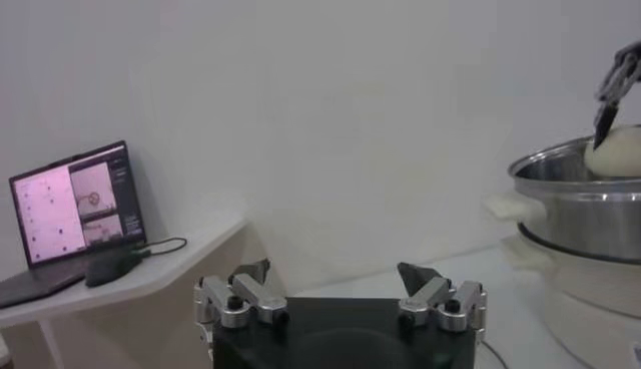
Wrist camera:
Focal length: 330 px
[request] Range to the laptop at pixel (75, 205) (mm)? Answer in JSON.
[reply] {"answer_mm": 804}
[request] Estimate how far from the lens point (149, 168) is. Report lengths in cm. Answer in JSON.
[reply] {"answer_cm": 80.5}
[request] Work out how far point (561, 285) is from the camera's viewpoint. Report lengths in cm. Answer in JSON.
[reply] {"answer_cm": 36.2}
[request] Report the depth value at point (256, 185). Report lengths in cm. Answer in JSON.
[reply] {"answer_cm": 76.9}
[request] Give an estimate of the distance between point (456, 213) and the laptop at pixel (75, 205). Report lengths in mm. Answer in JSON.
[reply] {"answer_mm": 901}
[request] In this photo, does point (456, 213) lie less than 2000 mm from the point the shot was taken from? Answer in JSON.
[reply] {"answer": true}
